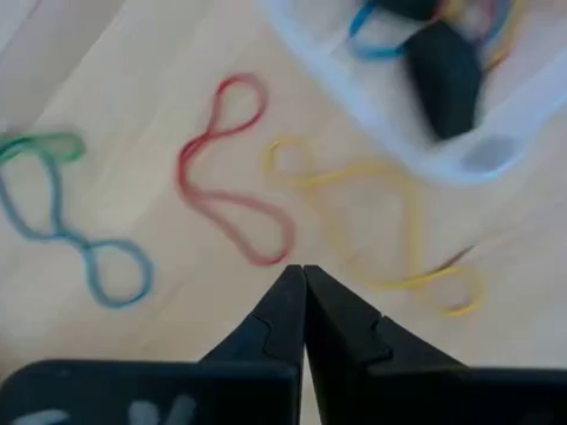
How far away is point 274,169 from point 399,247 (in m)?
0.081

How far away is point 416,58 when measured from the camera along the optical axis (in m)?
0.201

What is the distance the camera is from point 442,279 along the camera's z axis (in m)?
0.211

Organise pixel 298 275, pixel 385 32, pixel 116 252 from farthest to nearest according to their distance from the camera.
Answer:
pixel 116 252
pixel 385 32
pixel 298 275

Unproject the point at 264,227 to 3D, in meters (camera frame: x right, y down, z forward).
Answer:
(-0.012, 0.009, 0.221)

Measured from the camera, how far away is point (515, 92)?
0.205 metres

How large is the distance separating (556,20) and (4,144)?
0.329 meters

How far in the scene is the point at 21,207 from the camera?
23.9 cm

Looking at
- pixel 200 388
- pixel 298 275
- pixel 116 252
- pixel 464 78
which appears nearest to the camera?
pixel 200 388

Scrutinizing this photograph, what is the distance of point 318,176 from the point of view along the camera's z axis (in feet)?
0.712

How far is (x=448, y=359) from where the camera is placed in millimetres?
62

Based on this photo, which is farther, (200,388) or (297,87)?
(297,87)

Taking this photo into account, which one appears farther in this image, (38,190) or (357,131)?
(38,190)

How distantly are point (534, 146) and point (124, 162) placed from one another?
0.228 m

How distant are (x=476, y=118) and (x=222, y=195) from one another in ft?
0.469

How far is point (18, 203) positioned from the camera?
0.239 metres

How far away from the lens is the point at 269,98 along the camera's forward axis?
0.719 feet

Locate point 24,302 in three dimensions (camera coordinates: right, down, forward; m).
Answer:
(-0.173, 0.060, 0.240)

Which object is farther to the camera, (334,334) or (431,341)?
(431,341)

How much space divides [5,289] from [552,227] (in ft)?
1.083

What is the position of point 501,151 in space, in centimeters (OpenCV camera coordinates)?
(11.3, -3.1, 20.6)

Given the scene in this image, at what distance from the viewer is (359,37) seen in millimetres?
213

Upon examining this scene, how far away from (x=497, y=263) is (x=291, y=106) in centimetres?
13.9
